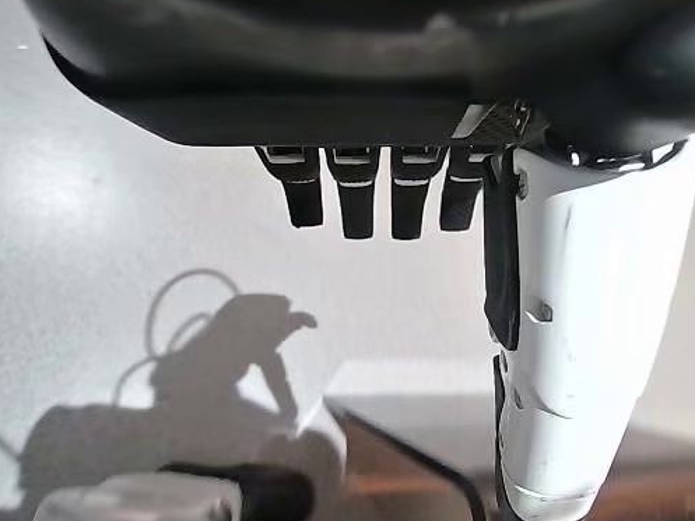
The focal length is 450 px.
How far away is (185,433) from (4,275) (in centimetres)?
26.4

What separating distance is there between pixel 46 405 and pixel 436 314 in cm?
47.0

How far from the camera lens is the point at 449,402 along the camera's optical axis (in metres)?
0.61

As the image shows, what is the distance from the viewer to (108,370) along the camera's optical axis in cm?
53.5

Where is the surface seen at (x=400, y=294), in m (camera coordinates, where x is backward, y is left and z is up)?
(-0.634, -0.074, -0.048)

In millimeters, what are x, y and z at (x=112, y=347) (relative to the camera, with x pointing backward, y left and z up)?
(-542, 266, -99)

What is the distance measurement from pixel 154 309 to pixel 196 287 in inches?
2.07

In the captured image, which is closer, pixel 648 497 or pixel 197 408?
pixel 648 497

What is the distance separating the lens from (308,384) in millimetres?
579

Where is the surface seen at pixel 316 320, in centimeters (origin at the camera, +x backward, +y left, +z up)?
(-60.0, 4.0, -7.9)

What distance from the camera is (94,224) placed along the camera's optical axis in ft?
1.88

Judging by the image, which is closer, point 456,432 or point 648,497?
point 648,497

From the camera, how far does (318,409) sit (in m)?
0.57

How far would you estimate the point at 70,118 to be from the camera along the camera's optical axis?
0.60 m

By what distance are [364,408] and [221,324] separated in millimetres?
209

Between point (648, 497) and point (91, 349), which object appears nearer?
point (648, 497)

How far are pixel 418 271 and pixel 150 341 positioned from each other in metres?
0.35

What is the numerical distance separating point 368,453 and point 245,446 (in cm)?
15.1

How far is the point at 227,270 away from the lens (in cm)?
59.1

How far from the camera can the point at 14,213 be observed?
55.7 cm

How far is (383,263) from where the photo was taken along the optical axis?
63.9 cm
